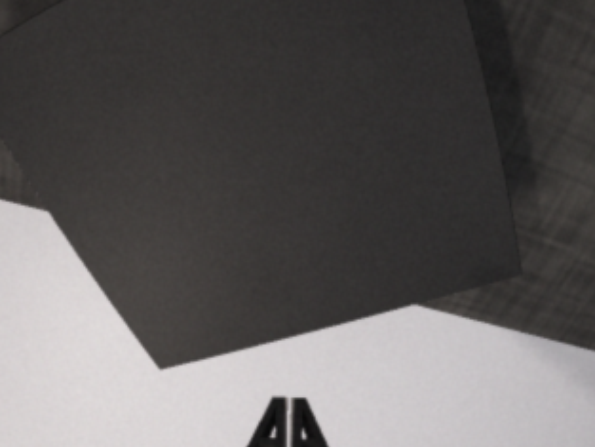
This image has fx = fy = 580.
Please report the distance between the lens and the spot at pixel <2, 259>. A rough figure will do.
about 0.31 meters
Quick one: depth of the spot at pixel <327, 301>? A rough figure will do.
about 0.26 meters
What's the range from the camera to the spot at pixel <364, 29>? A rough figure will do.
about 0.19 meters
Please tell me the depth of the spot at pixel <251, 341> as seen from the camera. A rough figure will do.
about 0.27 meters
How far off is the spot at pixel <208, 77> from the spot at pixel <2, 259>? A rough figure will do.
about 0.19 meters
Which is the closer of the two, the spot at pixel <208, 77> or the spot at pixel <94, 335>?
the spot at pixel <208, 77>
What's the camera depth reading for the spot at pixel <314, 217>? A rough figure will do.
about 0.23 meters
